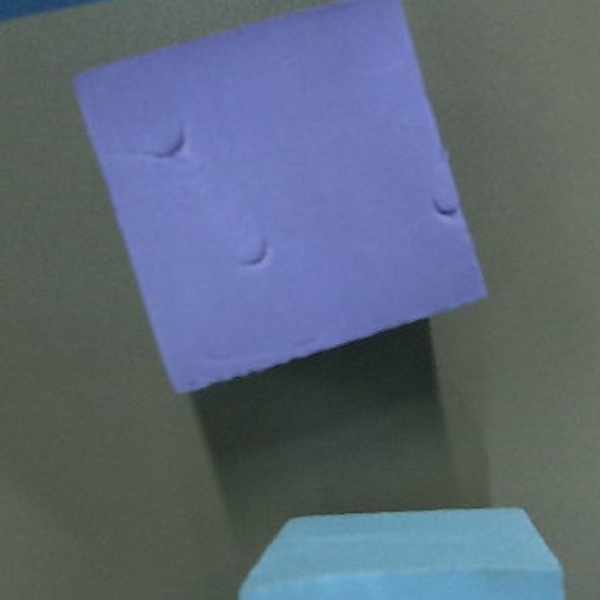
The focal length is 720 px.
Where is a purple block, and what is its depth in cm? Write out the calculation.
Pixel: (273, 157)
Endpoints: (233, 32), (328, 348)
Size in pixels = sqrt((328 - 233)^2 + (348 - 32)^2) = 330 px
Actual size ≈ 5.9 cm
Depth = focal length * actual size / size in pixels = 720 * 5.9 / 330 = 12.9 cm
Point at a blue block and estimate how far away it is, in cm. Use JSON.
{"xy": [445, 596], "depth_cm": 12.6}
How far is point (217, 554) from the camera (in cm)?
19.3
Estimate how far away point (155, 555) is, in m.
0.19
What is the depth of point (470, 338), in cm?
19.6
